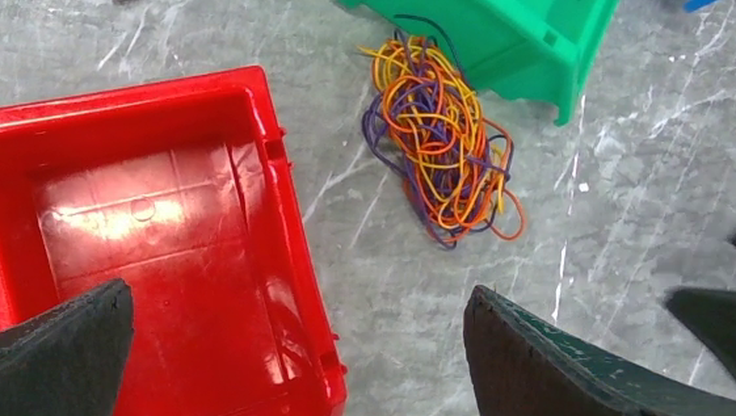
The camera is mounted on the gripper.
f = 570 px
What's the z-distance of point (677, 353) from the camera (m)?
0.396 m

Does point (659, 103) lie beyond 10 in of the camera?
Yep

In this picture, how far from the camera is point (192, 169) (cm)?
28.8 cm

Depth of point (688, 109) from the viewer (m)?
0.417 m

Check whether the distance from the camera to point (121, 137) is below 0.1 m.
Nope

